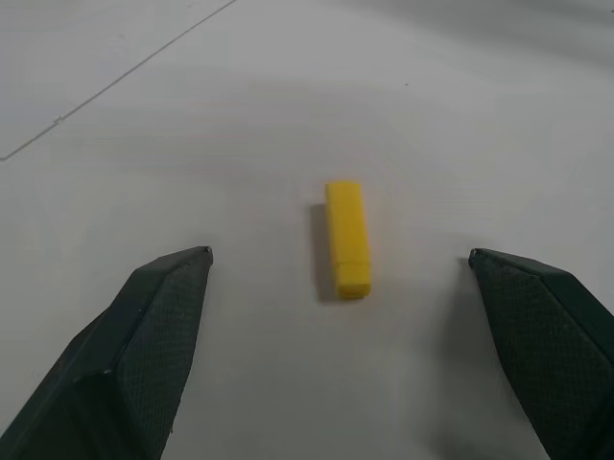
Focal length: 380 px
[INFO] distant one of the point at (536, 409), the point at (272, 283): The point at (272, 283)
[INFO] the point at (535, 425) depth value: 0.07 meters
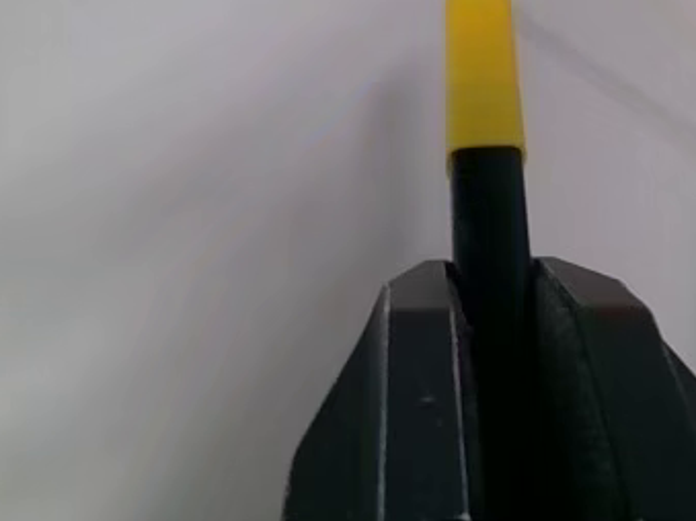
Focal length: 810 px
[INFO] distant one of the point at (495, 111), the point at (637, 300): The point at (495, 111)
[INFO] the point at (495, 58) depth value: 0.11 meters
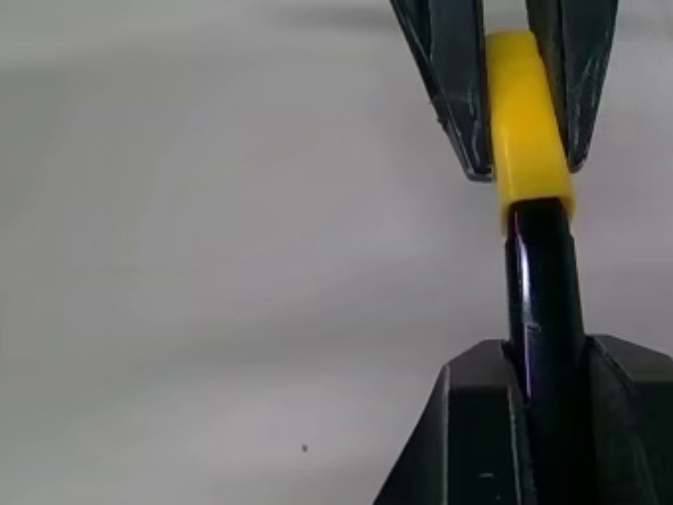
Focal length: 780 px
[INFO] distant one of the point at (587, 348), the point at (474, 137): The point at (474, 137)
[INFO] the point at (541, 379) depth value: 0.09 meters
